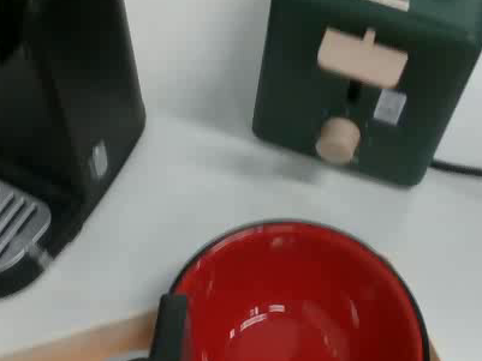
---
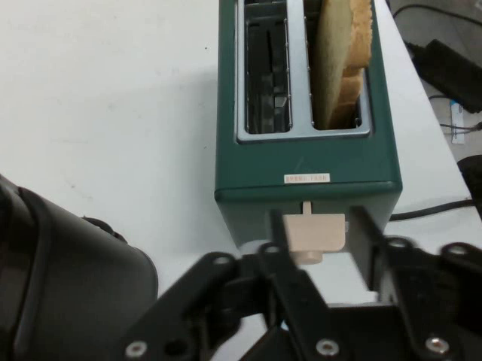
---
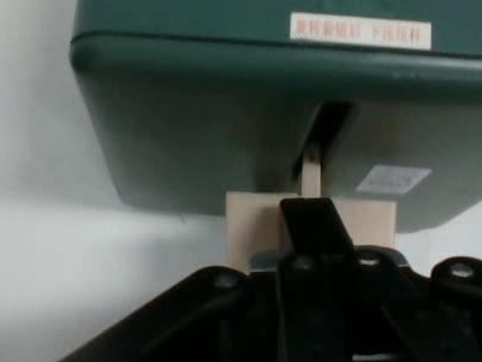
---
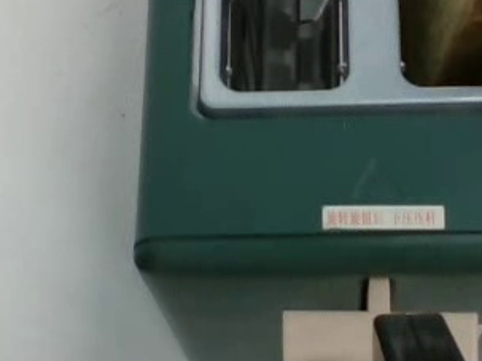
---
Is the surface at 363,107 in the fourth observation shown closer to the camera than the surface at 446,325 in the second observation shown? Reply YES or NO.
NO.

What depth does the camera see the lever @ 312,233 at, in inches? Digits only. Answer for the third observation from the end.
12.0

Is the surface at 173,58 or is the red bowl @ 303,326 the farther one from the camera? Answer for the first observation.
surface at 173,58

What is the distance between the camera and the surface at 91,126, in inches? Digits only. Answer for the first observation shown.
18.3

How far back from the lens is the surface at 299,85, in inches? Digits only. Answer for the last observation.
15.1

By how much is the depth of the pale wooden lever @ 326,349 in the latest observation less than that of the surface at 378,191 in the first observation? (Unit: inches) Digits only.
12.2

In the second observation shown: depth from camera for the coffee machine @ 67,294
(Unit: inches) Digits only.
11.4

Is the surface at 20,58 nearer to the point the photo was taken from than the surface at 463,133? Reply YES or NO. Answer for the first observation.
YES.

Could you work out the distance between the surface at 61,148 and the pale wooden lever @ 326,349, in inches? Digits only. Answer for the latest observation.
8.9

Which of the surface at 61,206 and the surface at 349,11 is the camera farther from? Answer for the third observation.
surface at 61,206

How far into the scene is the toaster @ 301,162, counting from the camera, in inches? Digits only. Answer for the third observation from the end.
12.1

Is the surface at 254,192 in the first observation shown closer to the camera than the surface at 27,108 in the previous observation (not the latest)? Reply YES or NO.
NO.

